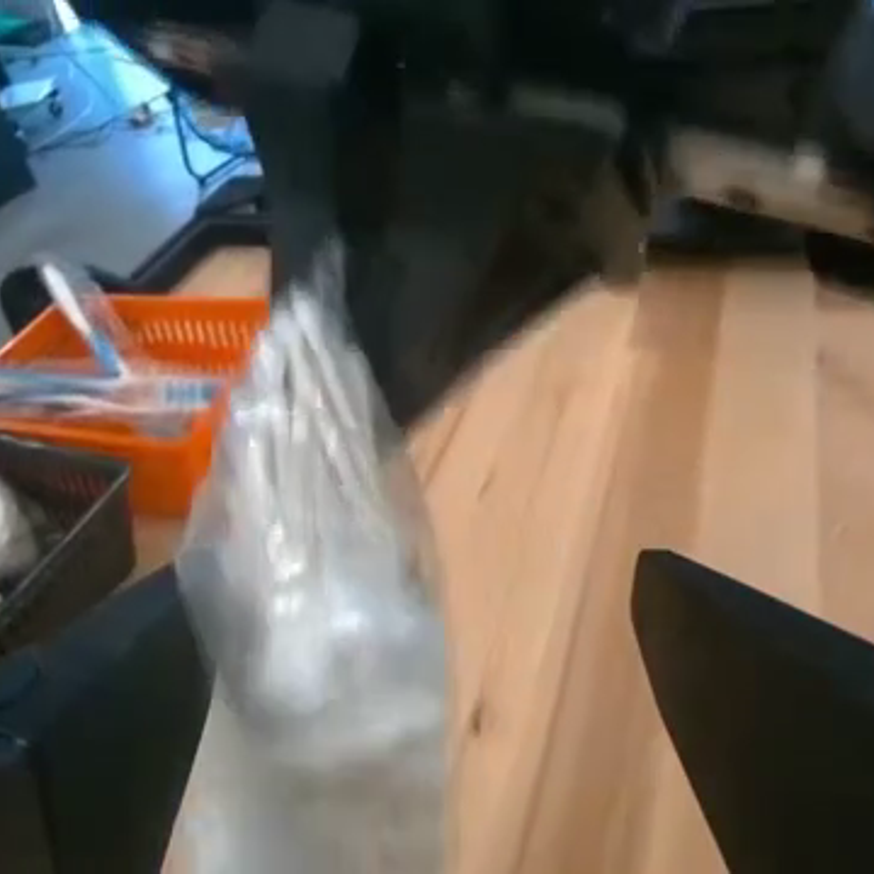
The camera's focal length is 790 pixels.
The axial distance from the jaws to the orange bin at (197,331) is 321 millimeters.
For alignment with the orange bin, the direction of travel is left.
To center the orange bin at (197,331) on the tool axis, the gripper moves 105 millimeters to the left and 32 millimeters down.
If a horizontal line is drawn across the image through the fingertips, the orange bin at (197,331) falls above it.
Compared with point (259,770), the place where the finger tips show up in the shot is higher.
